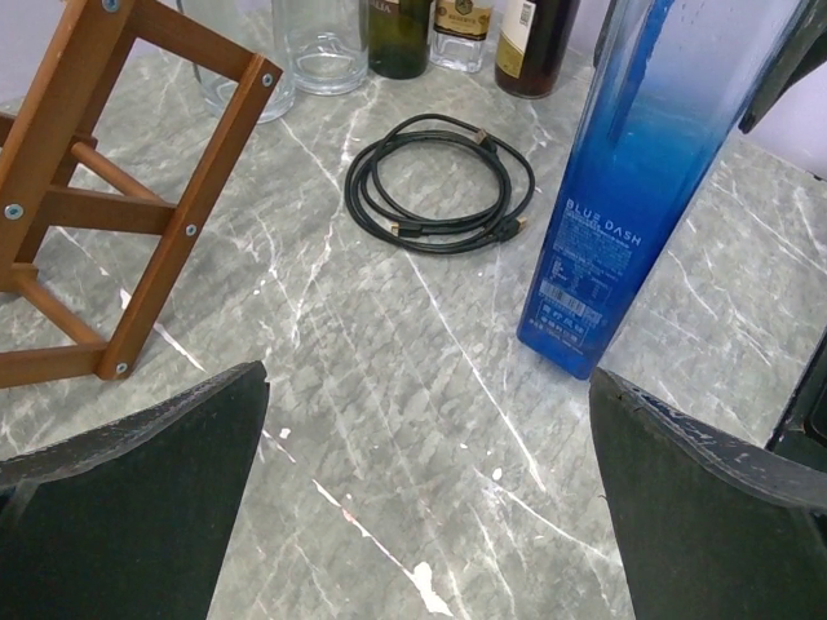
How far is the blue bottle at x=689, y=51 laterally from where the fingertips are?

Right: 9.5 cm.

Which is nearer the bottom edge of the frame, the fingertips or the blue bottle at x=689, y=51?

The fingertips.

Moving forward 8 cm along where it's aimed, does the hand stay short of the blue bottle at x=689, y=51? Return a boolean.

True

